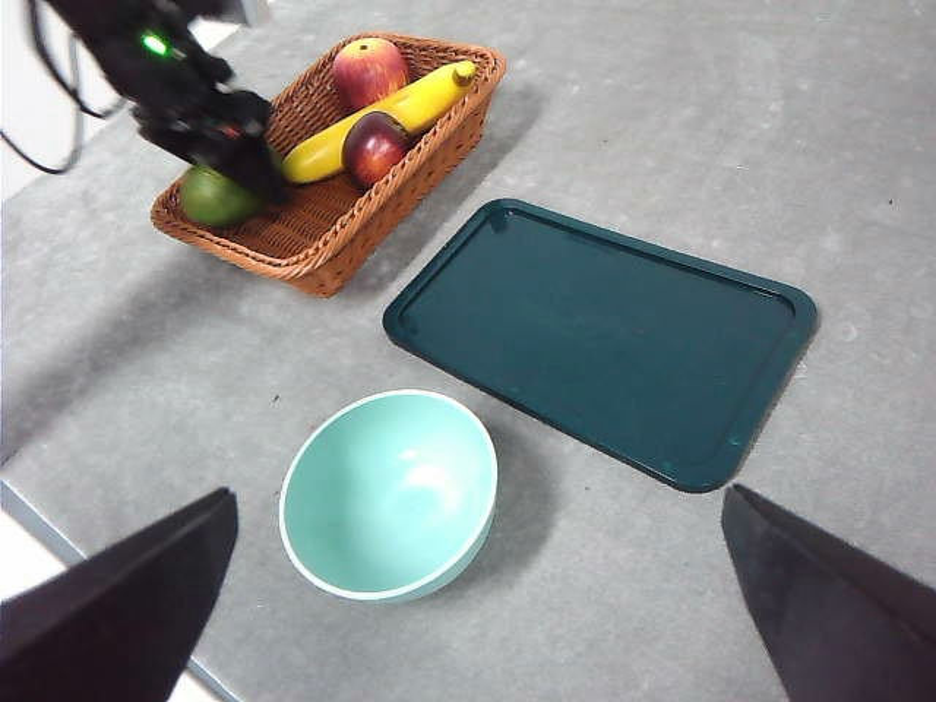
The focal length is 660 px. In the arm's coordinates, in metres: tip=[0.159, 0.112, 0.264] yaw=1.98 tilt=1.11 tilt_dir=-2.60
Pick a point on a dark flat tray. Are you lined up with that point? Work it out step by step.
Dark flat tray: pixel (601, 335)
Spot straight below the gripper: below the picture
Offset right in the picture ≈ 0.027 m
Offset up in the picture ≈ 0.243 m
Picture right, in the arm's axes = (cos(yaw), sin(yaw)) = (cos(1.98), sin(1.98)) = (-0.398, 0.917)
Picture up, in the arm's axes = (-sin(yaw), cos(yaw)) = (-0.917, -0.398)
Move = offset right × picture right + offset up × picture up = 0.027 × (-0.398, 0.917) + 0.243 × (-0.917, -0.398) = (-0.234, -0.072) m
New position = tip + move = (0.159, 0.112) + (-0.234, -0.072) = (-0.075, 0.040) m
Length of the move = √((-0.234)² + (-0.072)²) = 0.245 m
Lined up (within 0.02 m)? 0.245 ≥ 0.02, so no
